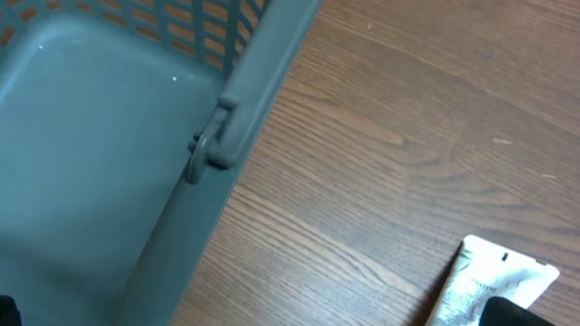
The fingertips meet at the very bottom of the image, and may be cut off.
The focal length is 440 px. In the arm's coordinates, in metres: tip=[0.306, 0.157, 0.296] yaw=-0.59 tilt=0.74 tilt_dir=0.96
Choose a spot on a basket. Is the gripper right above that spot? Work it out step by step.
Basket: pixel (52, 60)
Where the gripper would land: (233, 300)
Error right in the picture ≈ -0.180 m
Error up in the picture ≈ 0.220 m
Picture right, in the arm's axes = (cos(yaw), sin(yaw)) = (cos(-0.59), sin(-0.59)) = (0.831, -0.556)
Picture up, in the arm's axes = (-sin(yaw), cos(yaw)) = (0.556, 0.831)
Move = error right × picture right + error up × picture up = -0.180 × (0.831, -0.556) + 0.220 × (0.556, 0.831) = (-0.027, 0.283) m
Goal = tip + move = (0.306, 0.157) + (-0.027, 0.283) = (0.279, 0.440) m
Length of the move = √((-0.027)² + 0.283²) = 0.284 m
Lined up (within 0.02 m)? 0.284 ≥ 0.02, so no
